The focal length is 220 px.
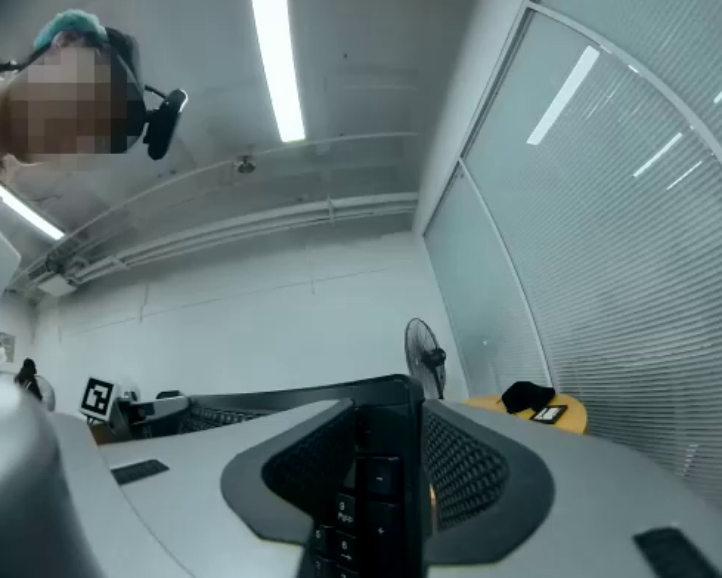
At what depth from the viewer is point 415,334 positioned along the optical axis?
6.132 feet

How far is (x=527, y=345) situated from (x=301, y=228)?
2534 mm

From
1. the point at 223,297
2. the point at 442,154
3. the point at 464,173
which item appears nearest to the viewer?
the point at 464,173

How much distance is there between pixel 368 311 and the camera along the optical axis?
7.436ft

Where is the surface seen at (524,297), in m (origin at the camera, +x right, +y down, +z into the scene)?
(0.909, 0.050, 1.046)

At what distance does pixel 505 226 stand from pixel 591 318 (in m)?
0.687

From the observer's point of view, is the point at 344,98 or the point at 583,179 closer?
the point at 583,179

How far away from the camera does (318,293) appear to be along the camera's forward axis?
7.691 ft

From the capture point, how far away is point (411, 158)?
2163 mm

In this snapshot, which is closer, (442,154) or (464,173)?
(464,173)

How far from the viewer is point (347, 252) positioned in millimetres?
2519

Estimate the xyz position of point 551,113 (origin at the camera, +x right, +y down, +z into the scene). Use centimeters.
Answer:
(79.5, -78.3, 60.7)

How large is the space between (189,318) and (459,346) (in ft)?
9.444

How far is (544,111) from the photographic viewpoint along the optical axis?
0.638 metres

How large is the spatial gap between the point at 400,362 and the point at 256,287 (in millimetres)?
1712

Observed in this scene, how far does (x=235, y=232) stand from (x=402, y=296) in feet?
5.989

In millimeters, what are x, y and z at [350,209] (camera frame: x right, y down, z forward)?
(-118, -823, 2255)

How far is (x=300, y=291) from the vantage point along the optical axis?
2.349 metres

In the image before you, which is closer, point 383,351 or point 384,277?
point 383,351

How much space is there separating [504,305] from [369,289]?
1.384 m

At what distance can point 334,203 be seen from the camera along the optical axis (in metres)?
2.107

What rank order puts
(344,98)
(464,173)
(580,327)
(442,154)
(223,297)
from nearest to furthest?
1. (580,327)
2. (464,173)
3. (442,154)
4. (344,98)
5. (223,297)

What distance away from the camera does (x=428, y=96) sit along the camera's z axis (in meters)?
1.515
